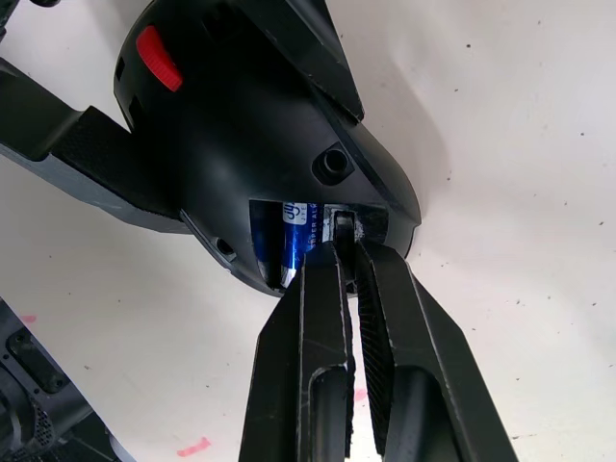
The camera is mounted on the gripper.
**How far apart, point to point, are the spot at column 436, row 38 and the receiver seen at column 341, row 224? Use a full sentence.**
Going straight from the spot at column 436, row 38 to the receiver seen at column 341, row 224 covers 5.5 centimetres.

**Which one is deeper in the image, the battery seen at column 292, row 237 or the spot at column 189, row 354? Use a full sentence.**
Of the pair the spot at column 189, row 354 and the battery seen at column 292, row 237, the one farther out is the spot at column 189, row 354.

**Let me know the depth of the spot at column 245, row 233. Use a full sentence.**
Relative to the camera, the spot at column 245, row 233 sits at a depth of 10.3 centimetres.

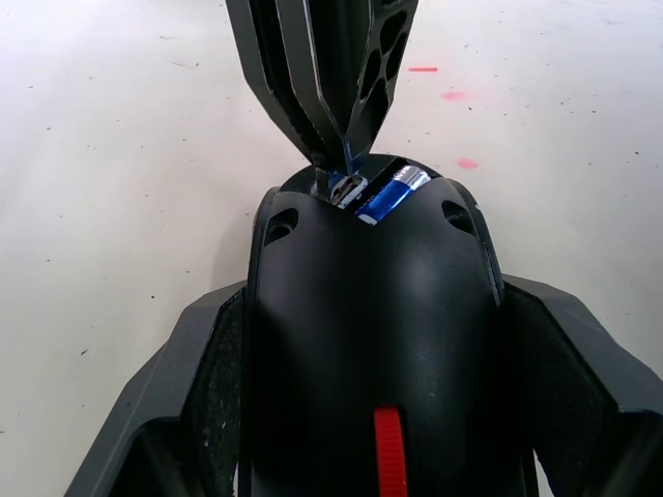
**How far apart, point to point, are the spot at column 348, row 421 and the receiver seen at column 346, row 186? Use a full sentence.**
Going straight from the spot at column 348, row 421 to the receiver seen at column 346, row 186 covers 5.4 centimetres.

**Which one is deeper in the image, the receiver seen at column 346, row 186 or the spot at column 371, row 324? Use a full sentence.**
Of the pair the spot at column 371, row 324 and the receiver seen at column 346, row 186, the one farther out is the receiver seen at column 346, row 186.

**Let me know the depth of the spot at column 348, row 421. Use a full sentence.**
Relative to the camera, the spot at column 348, row 421 sits at a depth of 7.3 centimetres.

